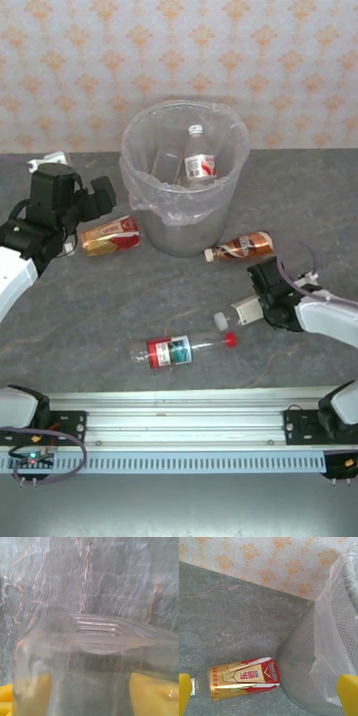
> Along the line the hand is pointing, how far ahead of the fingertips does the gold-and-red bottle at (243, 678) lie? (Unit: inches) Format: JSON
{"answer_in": 5.5}
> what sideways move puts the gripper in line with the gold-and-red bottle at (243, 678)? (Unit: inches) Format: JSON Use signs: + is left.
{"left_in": 1.6}
